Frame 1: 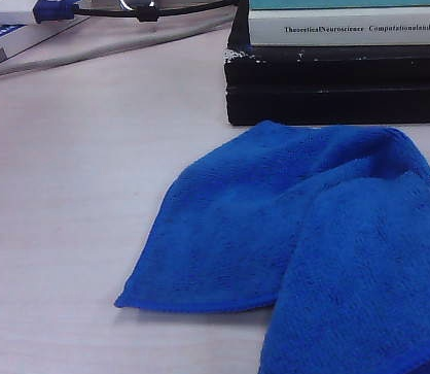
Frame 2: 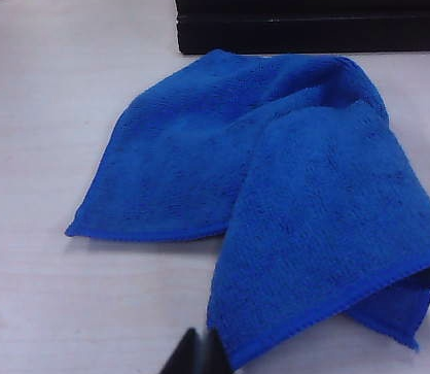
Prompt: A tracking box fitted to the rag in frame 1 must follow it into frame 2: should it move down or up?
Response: Up

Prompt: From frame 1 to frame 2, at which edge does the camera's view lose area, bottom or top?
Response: Top

